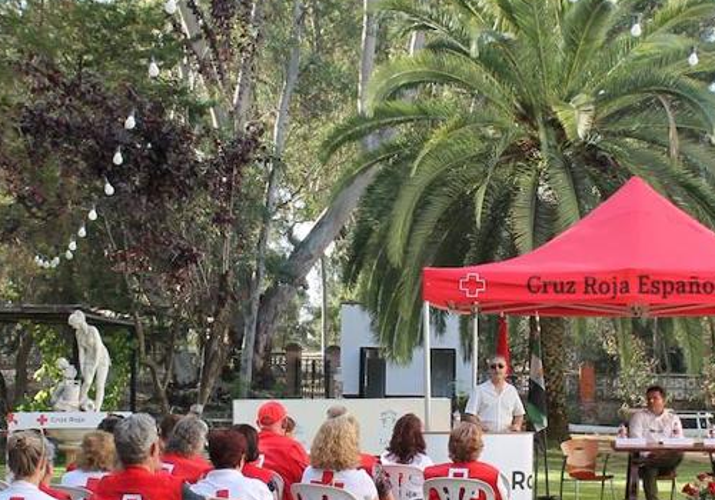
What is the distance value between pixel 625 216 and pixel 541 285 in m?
1.34

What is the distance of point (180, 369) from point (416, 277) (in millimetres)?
9340

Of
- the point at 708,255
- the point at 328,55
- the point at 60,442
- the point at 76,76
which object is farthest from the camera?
the point at 328,55

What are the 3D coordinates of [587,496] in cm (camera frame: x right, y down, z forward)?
(266, 285, 1551)

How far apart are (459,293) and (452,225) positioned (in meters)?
6.78

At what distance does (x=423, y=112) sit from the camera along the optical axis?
61.3ft

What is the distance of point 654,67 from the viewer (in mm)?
17243

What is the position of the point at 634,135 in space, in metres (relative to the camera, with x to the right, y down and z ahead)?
(3.53, -1.45, 17.44)

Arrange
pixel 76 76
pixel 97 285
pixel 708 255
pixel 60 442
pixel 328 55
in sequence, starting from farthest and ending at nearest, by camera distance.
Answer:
1. pixel 328 55
2. pixel 97 285
3. pixel 76 76
4. pixel 60 442
5. pixel 708 255

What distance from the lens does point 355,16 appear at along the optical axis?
96.7 ft

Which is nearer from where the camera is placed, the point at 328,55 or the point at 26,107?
the point at 26,107

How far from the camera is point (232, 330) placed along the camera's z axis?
2337 centimetres

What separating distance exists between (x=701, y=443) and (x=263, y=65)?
18868 mm

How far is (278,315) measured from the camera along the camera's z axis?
81.4ft

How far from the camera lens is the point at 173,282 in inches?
761

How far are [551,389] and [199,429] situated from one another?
36.6 feet

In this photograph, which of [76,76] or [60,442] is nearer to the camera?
[60,442]

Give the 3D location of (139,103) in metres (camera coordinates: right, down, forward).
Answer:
(-2.92, -1.95, 18.57)

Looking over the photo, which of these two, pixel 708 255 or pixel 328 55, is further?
pixel 328 55

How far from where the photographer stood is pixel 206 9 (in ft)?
70.5

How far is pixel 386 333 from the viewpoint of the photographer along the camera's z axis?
1990 cm

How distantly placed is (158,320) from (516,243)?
6602 millimetres

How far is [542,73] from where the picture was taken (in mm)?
17555
